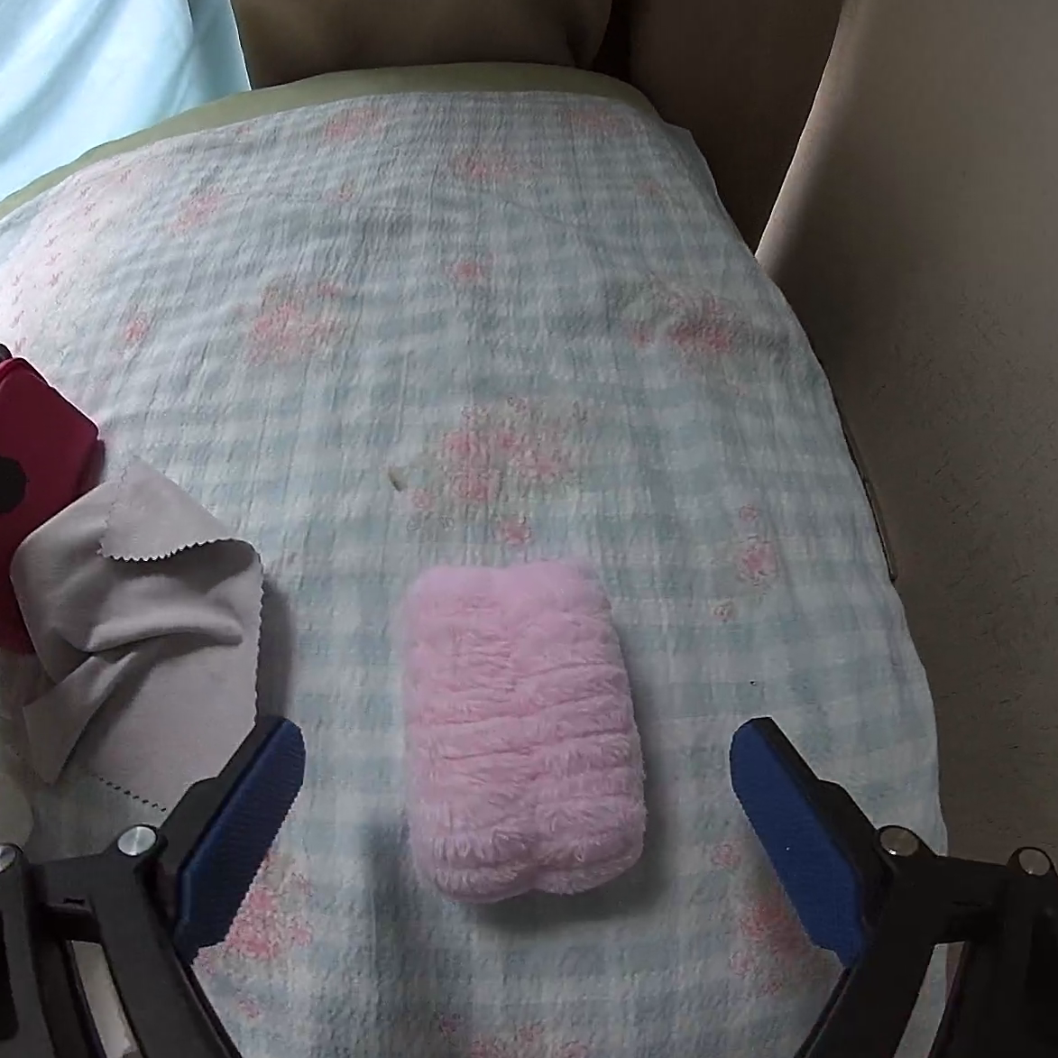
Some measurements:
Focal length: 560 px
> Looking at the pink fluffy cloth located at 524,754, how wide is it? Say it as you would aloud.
Five centimetres
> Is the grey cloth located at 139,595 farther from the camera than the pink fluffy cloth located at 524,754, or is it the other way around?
The grey cloth
